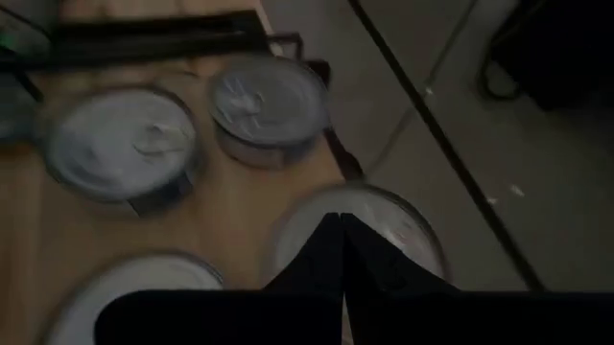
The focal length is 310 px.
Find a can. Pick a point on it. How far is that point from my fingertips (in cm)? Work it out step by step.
Where the fingertips would meet: at (339, 226), depth ≈ 10.9 cm
Can: at (267, 91), depth ≈ 21.8 cm
Forward = object depth - fingertip depth = 21.8 - 10.9 = 10.9 cm
Right of the fingertips ≈ -4.0 cm
Down from the fingertips ≈ -7.6 cm
Straight-line distance = √(forward² + right² + down²) = √(10.9² + (-4.0)² + (-7.6)²) = 13.9 cm
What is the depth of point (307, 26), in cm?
188.2
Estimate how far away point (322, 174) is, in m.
0.231
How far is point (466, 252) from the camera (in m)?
1.243
